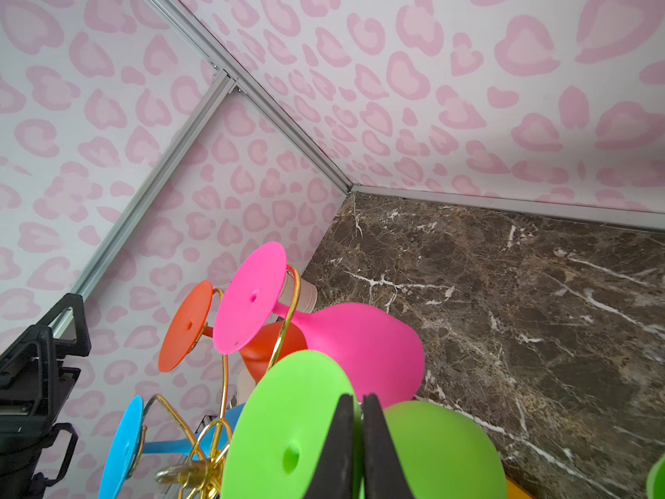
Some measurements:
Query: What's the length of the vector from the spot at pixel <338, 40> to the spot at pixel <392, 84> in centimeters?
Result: Around 9.8 cm, point to point.
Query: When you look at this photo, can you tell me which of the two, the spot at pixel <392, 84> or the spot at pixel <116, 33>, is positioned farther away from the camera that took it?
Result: The spot at pixel <116, 33> is farther.
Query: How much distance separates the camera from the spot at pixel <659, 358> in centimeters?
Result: It's about 26.1 cm away.
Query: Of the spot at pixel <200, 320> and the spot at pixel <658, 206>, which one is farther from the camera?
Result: The spot at pixel <658, 206> is the farther one.
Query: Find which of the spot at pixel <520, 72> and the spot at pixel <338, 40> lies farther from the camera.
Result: The spot at pixel <338, 40>.
